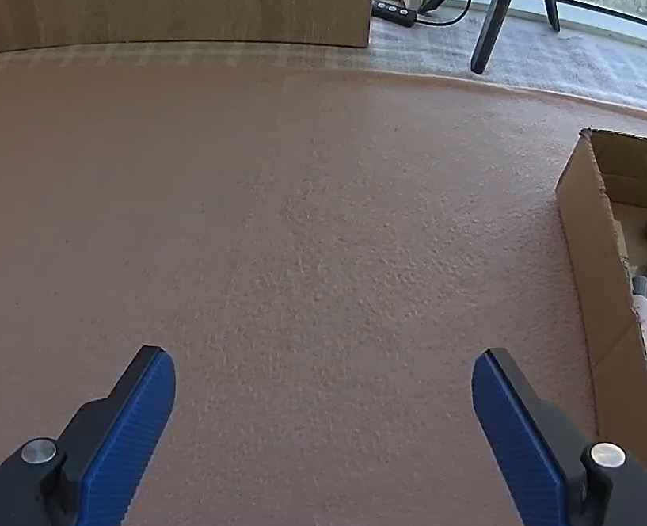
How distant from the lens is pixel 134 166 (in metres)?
0.352

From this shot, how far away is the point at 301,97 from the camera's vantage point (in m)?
0.407

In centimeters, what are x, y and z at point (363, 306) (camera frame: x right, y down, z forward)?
(2.4, 2.6, 29.1)

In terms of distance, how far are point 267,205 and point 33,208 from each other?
183mm

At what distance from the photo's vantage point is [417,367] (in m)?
0.268

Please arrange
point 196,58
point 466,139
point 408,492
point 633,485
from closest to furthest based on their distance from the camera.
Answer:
point 633,485 → point 408,492 → point 466,139 → point 196,58

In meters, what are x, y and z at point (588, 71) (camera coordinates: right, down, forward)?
(0.305, -0.214, 0.471)

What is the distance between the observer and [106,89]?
1.362 ft

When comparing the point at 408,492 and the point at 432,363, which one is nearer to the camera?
the point at 408,492

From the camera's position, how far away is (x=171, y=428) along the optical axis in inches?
9.52

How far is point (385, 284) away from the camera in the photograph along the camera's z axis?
0.299 metres

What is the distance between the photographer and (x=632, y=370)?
21.1 cm

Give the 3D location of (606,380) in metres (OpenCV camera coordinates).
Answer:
(0.161, 0.070, 0.241)

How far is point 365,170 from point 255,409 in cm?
19.2

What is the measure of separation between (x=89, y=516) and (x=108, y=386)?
0.684 feet

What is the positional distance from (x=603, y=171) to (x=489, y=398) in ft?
0.986

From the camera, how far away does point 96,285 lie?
29.0cm

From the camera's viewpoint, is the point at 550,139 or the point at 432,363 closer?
the point at 432,363

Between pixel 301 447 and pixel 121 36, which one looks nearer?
pixel 301 447

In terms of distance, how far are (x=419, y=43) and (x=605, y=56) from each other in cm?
25.4

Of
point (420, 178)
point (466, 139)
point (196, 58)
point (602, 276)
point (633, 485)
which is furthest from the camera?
point (196, 58)

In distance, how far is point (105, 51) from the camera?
0.459 metres

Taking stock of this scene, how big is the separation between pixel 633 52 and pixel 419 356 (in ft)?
1.797
